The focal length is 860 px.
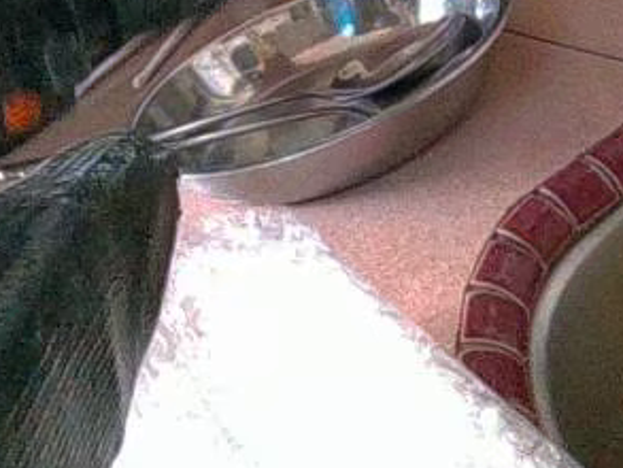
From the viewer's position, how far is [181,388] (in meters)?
0.214

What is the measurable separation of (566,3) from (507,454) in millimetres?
265

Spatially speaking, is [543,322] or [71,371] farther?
[543,322]

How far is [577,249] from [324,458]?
123 millimetres

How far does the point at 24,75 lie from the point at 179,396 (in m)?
0.099

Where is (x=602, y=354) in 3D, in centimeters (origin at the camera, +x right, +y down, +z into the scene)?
(9.0, 3.7, 26.2)

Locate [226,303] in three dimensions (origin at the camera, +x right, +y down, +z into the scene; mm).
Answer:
(-21, 17, 219)

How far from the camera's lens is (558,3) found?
35.9cm

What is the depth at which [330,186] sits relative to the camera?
30.6cm

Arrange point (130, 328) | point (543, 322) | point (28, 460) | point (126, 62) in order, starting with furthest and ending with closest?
point (126, 62) > point (543, 322) > point (130, 328) > point (28, 460)

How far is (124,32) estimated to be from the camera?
0.896 ft

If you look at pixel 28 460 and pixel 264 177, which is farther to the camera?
pixel 264 177

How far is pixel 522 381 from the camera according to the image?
22.0 centimetres

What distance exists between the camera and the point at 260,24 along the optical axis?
394mm

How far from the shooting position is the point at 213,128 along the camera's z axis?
0.352 m

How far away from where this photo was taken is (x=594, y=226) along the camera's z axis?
25.7 cm

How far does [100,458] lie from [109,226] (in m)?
0.021

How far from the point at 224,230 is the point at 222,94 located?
0.550ft

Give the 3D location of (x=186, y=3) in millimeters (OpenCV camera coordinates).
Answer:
(-42, -77, 285)

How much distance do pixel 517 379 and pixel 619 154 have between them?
0.089 meters

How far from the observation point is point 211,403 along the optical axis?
0.203 metres

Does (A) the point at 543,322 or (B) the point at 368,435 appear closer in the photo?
(B) the point at 368,435

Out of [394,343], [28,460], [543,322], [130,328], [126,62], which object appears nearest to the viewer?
[28,460]
